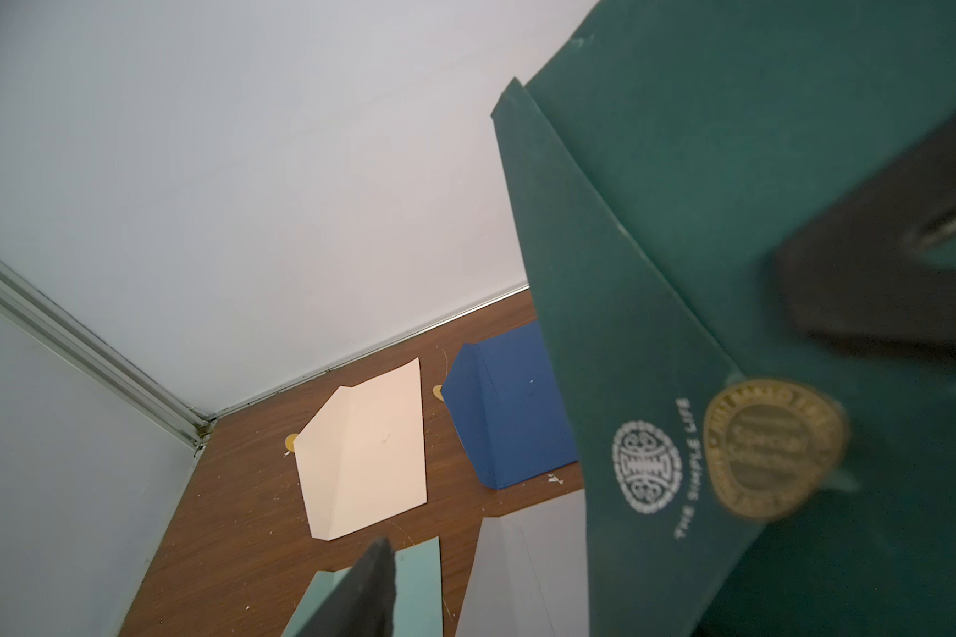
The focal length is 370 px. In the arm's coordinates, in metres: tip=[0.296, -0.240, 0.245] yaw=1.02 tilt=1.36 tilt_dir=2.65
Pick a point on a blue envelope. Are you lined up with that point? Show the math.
Blue envelope: at (502, 397)
Going straight down, the gripper lands: below the picture
Error right in the picture ≈ -0.054 m
Error up in the picture ≈ 0.253 m
Picture right, in the arm's axes = (cos(yaw), sin(yaw)) = (cos(1.02), sin(1.02)) = (0.523, 0.852)
Picture up, in the arm's axes = (-sin(yaw), cos(yaw)) = (-0.852, 0.523)
Move = error right · picture right + error up · picture up = -0.054 · (0.523, 0.852) + 0.253 · (-0.852, 0.523) = (-0.244, 0.086) m
Goal = tip + move = (0.296, -0.240) + (-0.244, 0.086) = (0.052, -0.154) m
Length of the move = √((-0.244)² + 0.086²) = 0.259 m
Lined up (within 0.02 m)? 0.259 ≥ 0.02, so no
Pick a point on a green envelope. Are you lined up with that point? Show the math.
Green envelope: at (725, 99)
Going straight down, the gripper lands: below the picture
Error right in the picture ≈ 0.066 m
Error up in the picture ≈ 0.043 m
Picture right, in the arm's axes = (cos(yaw), sin(yaw)) = (cos(1.02), sin(1.02)) = (0.523, 0.852)
Picture up, in the arm's axes = (-sin(yaw), cos(yaw)) = (-0.852, 0.523)
Move = error right · picture right + error up · picture up = 0.066 · (0.523, 0.852) + 0.043 · (-0.852, 0.523) = (-0.002, 0.079) m
Goal = tip + move = (0.296, -0.240) + (-0.002, 0.079) = (0.294, -0.161) m
Length of the move = √((-0.002)² + 0.079²) = 0.079 m
Lined up (within 0.02 m)? 0.079 ≥ 0.02, so no
